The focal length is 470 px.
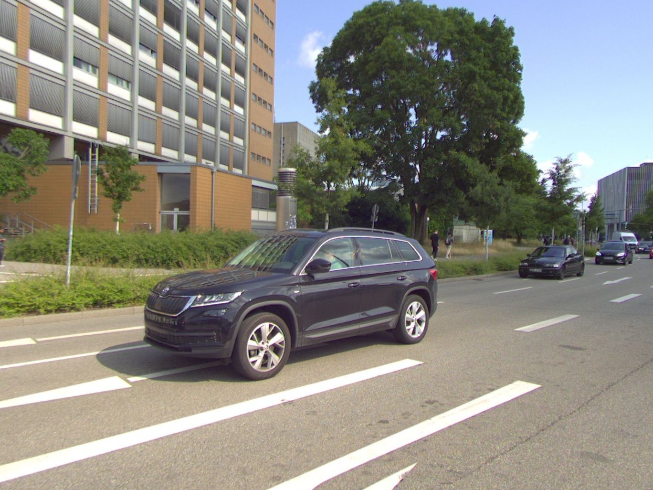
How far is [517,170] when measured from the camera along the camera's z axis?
3636 centimetres

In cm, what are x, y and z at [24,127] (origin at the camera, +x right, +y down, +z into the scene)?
(-1933, -723, 2923)

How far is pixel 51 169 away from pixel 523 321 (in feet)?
92.1

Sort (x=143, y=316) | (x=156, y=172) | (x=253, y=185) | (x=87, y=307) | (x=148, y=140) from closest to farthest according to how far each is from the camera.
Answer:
1. (x=143, y=316)
2. (x=87, y=307)
3. (x=156, y=172)
4. (x=253, y=185)
5. (x=148, y=140)

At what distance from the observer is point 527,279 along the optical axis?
19350mm

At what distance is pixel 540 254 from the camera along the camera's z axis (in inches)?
830

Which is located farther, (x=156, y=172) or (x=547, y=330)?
(x=156, y=172)

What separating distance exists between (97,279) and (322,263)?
19.1 ft

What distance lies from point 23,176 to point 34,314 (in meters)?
19.1

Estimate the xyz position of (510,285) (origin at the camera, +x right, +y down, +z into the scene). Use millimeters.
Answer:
(6232, 1331, 16550)

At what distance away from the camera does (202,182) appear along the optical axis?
26.6 m

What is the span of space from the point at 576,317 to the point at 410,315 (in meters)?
4.49

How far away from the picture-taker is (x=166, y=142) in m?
42.7

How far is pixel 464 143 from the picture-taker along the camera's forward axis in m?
31.9

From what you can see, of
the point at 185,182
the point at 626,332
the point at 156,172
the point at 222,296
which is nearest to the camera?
the point at 222,296

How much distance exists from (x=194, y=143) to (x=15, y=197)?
25.0 metres

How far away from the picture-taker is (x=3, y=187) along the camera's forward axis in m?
22.7

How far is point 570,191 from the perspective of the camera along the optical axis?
103 feet

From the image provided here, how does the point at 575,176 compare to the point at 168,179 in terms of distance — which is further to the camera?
the point at 575,176

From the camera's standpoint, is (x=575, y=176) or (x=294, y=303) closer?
(x=294, y=303)

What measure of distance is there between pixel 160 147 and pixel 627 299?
3841 cm

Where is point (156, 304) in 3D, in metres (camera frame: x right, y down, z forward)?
(-1.85, 0.63, 5.07)

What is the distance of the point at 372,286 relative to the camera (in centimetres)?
646
